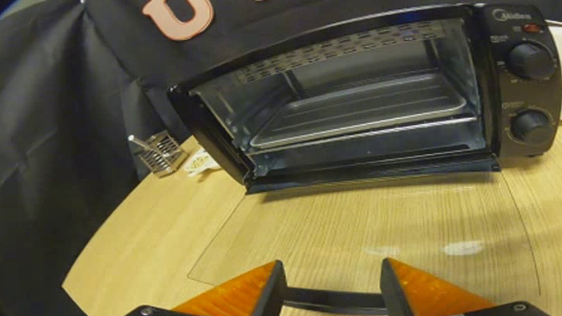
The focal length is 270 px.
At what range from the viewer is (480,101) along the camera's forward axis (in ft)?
0.55

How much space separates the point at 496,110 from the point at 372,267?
0.18 meters

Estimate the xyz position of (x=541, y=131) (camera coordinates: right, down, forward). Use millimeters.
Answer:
(196, -27, 133)

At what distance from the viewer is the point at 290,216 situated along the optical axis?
0.30 metres

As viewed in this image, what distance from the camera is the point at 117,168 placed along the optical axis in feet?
3.40

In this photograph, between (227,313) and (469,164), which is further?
(469,164)

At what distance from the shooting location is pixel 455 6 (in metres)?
0.13

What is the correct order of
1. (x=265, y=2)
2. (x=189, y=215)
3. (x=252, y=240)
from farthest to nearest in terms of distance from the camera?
(x=265, y=2) > (x=189, y=215) > (x=252, y=240)

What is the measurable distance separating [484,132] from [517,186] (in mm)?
69

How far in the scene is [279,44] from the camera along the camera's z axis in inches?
7.96

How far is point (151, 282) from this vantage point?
1.024 ft

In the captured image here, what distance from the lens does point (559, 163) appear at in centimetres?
15.7

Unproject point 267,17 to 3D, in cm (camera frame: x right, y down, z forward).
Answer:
(-5.9, -46.8, 68.7)

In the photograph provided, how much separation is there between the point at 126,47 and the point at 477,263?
1.36 meters

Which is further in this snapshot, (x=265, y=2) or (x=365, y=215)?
(x=265, y=2)

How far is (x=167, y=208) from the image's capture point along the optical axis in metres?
0.49

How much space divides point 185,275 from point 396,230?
0.842ft
